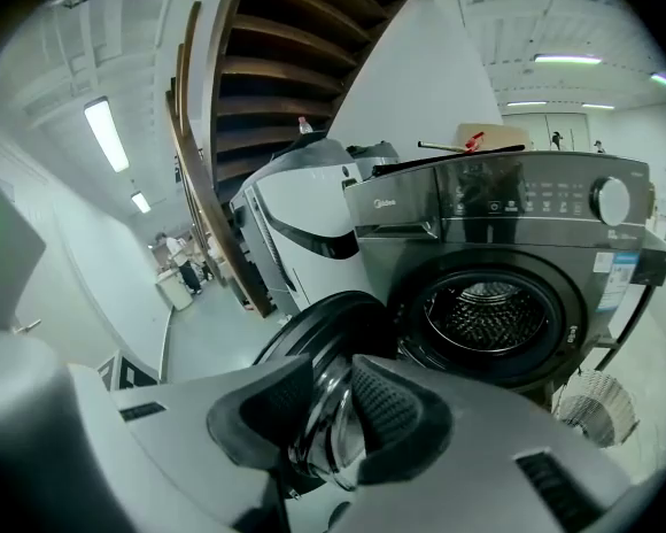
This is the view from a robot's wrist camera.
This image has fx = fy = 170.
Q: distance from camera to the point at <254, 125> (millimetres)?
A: Approximately 1203 millimetres.
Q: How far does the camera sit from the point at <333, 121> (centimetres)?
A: 162.8 centimetres from the camera.
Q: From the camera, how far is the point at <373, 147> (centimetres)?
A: Roughly 116.6 centimetres.
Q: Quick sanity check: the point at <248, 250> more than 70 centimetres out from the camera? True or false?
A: True
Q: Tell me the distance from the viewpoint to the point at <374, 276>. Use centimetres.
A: Estimated at 46.4 centimetres.
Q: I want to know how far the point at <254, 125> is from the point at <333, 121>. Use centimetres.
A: I'd say 90.8 centimetres.
